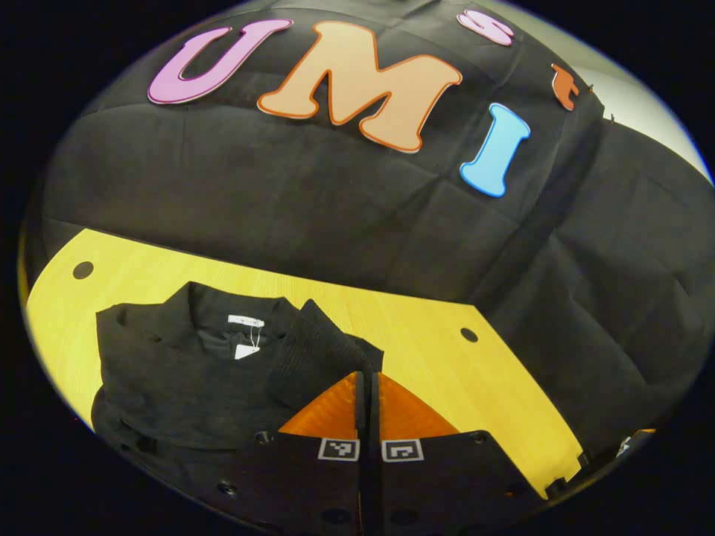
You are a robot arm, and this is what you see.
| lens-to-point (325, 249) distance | 49.5 cm. |
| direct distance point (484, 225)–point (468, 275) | 18.4 cm. |
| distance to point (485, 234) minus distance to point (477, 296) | -10.4 cm. |
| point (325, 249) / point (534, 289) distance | 62.4 cm. |
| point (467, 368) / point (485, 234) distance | 42.2 cm. |
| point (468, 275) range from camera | 65.5 cm. |
